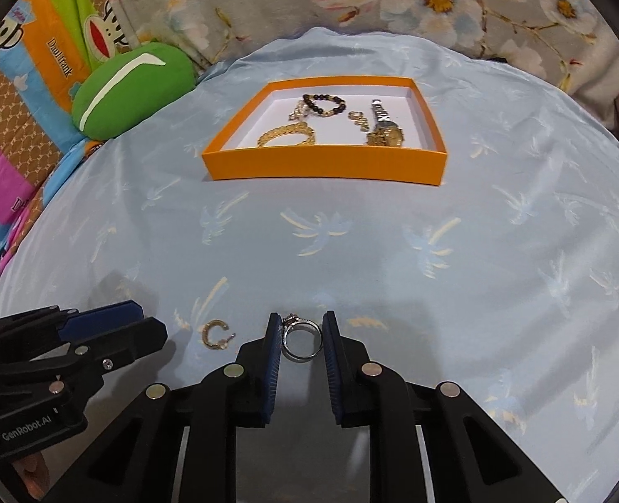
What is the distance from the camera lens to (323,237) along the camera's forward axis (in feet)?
0.555

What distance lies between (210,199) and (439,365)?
0.698 feet

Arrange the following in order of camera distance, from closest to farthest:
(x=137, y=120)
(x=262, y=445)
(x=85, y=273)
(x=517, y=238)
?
(x=262, y=445), (x=517, y=238), (x=85, y=273), (x=137, y=120)

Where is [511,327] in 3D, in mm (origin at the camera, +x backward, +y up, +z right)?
(-110, -43, 118)

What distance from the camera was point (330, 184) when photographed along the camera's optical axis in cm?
20.0

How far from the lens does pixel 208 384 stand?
6.8 centimetres

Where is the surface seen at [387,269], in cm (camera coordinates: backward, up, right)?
(-14.8, -1.0, 4.6)

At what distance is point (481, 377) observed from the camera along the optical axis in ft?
0.326

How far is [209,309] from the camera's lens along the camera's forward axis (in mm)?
148

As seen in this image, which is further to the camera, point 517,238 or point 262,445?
point 517,238

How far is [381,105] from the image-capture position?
270 millimetres

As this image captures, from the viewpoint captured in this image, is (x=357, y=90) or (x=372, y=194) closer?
(x=372, y=194)

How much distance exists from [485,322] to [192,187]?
0.264 m

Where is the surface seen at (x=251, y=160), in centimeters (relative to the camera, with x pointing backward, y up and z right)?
(-20.3, 7.7, -4.8)

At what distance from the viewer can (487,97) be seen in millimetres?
269

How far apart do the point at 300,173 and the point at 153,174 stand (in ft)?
0.661

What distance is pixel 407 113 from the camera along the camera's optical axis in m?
0.265

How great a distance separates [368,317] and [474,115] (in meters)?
0.309

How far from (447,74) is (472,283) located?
0.378 meters

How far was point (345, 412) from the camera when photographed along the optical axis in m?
0.064

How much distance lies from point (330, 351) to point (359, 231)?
0.093m

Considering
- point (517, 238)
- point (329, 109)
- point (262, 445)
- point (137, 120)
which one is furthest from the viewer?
point (137, 120)

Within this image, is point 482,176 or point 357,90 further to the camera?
point 357,90
